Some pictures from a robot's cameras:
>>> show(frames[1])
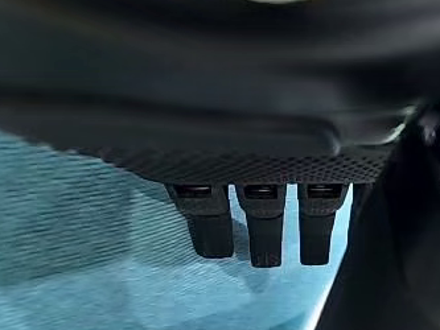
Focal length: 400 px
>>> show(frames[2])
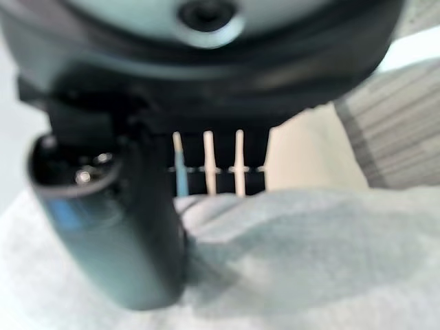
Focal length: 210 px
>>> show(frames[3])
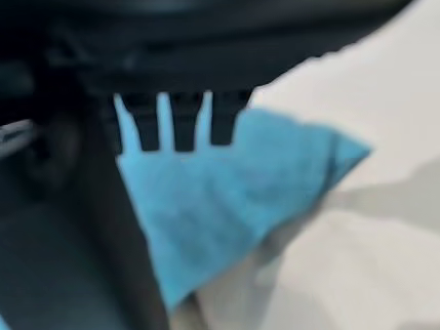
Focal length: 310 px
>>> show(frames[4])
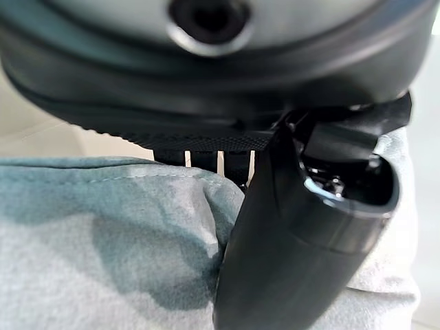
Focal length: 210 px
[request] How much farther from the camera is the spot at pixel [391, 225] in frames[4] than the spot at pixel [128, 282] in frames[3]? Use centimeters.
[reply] 2.9 cm
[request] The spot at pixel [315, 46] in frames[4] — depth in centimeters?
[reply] Approx. 4.5 cm
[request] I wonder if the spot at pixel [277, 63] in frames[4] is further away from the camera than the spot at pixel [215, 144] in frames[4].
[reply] Nope
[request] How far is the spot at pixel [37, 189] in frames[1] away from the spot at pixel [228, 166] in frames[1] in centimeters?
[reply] Approx. 6.9 cm
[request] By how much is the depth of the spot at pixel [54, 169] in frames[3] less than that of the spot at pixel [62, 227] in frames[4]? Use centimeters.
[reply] 2.1 cm
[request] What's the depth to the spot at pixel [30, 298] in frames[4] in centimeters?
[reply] Approx. 6.9 cm
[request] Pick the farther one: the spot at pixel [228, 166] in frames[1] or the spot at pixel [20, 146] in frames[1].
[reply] The spot at pixel [20, 146] in frames[1]
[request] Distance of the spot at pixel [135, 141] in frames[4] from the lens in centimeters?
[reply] Approx. 7.9 cm
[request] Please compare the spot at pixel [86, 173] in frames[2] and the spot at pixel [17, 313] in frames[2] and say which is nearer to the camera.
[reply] The spot at pixel [86, 173] in frames[2]
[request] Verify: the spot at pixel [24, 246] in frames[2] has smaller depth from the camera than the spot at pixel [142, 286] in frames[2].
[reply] Nope
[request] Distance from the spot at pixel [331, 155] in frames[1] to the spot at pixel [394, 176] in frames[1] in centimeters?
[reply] Approx. 1.6 cm
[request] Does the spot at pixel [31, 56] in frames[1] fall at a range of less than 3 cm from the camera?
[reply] Nope
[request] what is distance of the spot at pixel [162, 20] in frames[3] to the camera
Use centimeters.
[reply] Approx. 5.2 cm
